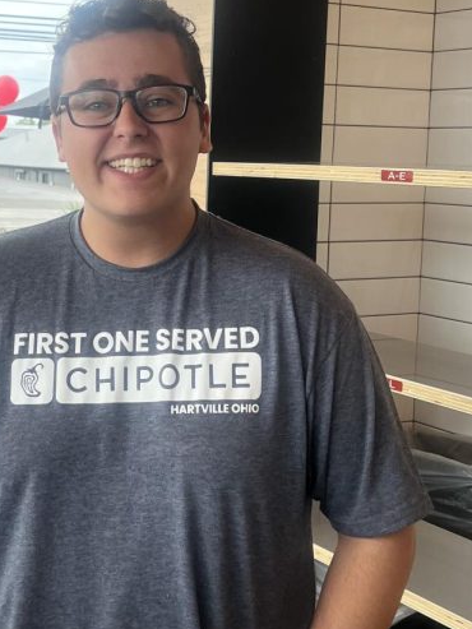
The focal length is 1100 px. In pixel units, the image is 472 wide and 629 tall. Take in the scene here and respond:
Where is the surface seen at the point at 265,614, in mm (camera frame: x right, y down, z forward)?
(33, 353, 1317)

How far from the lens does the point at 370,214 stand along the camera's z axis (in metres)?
2.82

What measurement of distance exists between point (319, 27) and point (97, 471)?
4.70 ft

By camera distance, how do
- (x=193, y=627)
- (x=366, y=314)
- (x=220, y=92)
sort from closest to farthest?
(x=193, y=627)
(x=220, y=92)
(x=366, y=314)

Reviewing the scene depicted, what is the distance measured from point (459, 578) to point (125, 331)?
1.24m

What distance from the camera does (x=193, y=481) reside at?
4.10 feet

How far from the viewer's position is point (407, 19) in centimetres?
284

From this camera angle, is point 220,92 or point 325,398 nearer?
point 325,398

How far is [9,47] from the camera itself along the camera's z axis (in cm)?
472

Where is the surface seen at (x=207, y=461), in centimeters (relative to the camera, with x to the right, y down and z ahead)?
(-3, 17, 126)

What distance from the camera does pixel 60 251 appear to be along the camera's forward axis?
4.41ft

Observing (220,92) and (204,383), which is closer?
(204,383)

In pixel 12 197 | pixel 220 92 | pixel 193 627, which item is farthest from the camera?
pixel 12 197

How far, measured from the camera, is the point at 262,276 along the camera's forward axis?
1323 mm

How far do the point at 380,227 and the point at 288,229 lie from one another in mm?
468

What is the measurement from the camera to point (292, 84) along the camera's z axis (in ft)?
7.75

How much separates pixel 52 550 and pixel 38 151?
3870 millimetres

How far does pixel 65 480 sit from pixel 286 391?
0.28 m

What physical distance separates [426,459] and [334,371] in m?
1.46

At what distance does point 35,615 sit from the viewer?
1.28 metres

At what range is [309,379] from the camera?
130cm

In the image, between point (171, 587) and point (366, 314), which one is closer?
point (171, 587)

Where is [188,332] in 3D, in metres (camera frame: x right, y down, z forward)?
(-0.06, 0.02, 1.29)
